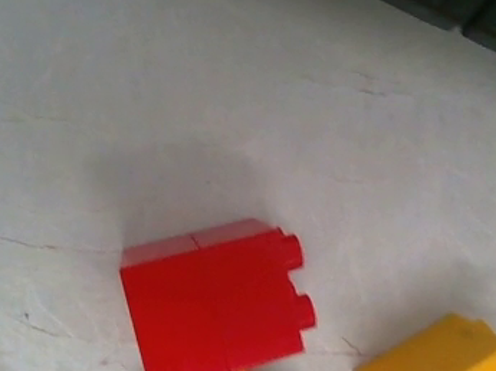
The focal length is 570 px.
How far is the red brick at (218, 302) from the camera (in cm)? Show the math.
True span ≈ 3.8 cm
Opposite edges: (133, 324), (293, 284)
Span in pixels = √((293 − 133)² + (324 − 284)²) = 165 px
Distance = focal length × true span / span in pixels = 570 × 3.8 / 165 = 13.1 cm
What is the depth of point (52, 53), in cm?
14.9
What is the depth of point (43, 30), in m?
0.148
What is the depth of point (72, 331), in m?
0.156
